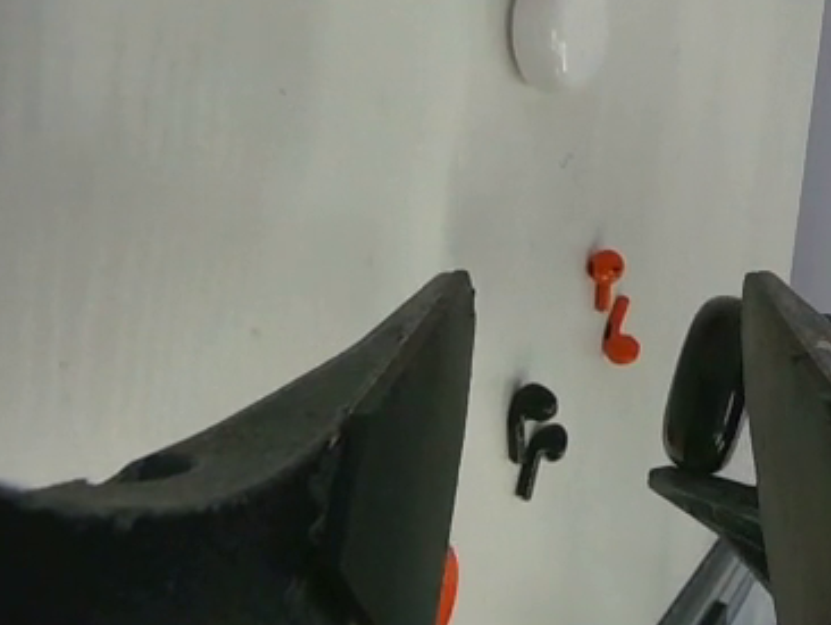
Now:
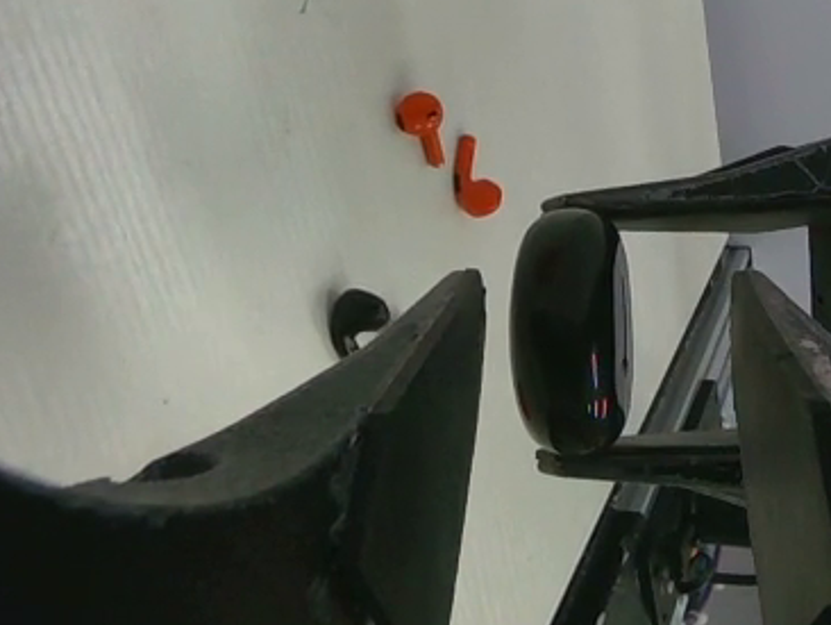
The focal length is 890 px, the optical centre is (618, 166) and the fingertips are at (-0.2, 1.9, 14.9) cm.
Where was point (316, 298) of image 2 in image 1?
[506, 384]
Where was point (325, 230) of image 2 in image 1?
[527, 332]
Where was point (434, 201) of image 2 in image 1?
[591, 339]
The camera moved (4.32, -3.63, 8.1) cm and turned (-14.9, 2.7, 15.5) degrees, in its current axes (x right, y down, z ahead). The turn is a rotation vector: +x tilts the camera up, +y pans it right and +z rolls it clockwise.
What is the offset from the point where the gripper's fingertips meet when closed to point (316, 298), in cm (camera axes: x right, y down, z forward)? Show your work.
Same point in image 1: (506, 384)
Lens distortion: small
Corrected for the turn = (506, 384) rotated by (14.9, -2.7, -15.5) degrees = (498, 178)
Shift in x = 498 - 316 = 182 px
Pixels from centre = 498 - 618 = -120 px
Depth = (focal length * move right - pixels from centre * move ahead) / shift = (890 * 4.32 - (-120) * 8.1) / 182 = (3844.8 - (-972)) / 182 = 4816.8 / 182 = 26.5 cm
Right of the camera = (x - centre x) * depth / focal length = (316 - 618) * 26.5 / 890 = -9.0 cm
Down from the camera = (y - centre y) * depth / focal length = (298 - 166) * 26.5 / 890 = 3.9 cm
Offset = (right, down, depth) - fingertips = (-9.0, 3.9, 26.5) - (-0.2, 1.9, 14.9) = (-8.8, 2.0, 11.6) cm
If I closed now, would that point be between the fingertips? no
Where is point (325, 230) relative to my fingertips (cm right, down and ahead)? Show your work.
Same point in image 1: (527, 332)
Lens distortion: small
Corrected for the turn = (527, 332) rotated by (14.9, -2.7, -15.5) degrees = (503, 125)
Shift in x = 503 - 325 = 178 px
Pixels from centre = 503 - 618 = -115 px
Depth = (focal length * move right - pixels from centre * move ahead) / shift = (890 * 4.32 - (-115) * 8.1) / 178 = (3844.8 - (-931.5)) / 178 = 4776.3 / 178 = 26.8 cm
Right of the camera = (x - centre x) * depth / focal length = (325 - 618) * 26.8 / 890 = -8.8 cm
Down from the camera = (y - centre y) * depth / focal length = (230 - 166) * 26.8 / 890 = 1.9 cm
Offset = (right, down, depth) - fingertips = (-8.8, 1.9, 26.8) - (-0.2, 1.9, 14.9) = (-8.6, 0.0, 11.9) cm
If I closed now, would that point be between the fingertips? no
